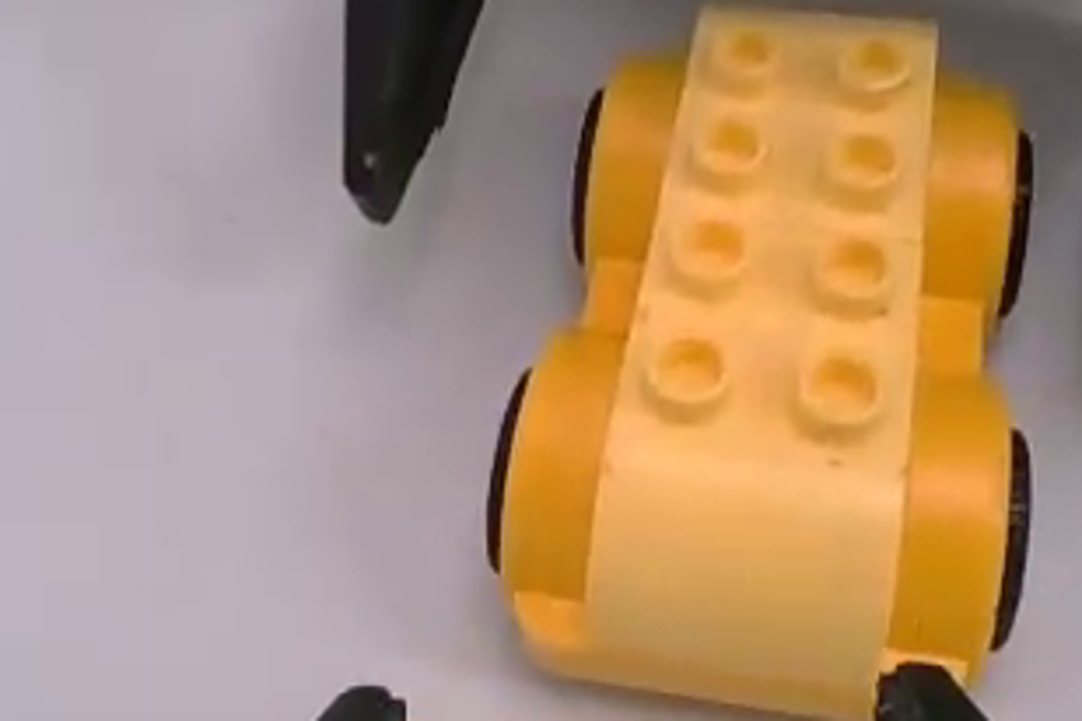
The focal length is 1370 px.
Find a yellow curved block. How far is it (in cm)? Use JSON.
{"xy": [761, 456], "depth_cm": 14.3}
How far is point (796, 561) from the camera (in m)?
0.141
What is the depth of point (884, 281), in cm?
15.1
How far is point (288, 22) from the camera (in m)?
0.242
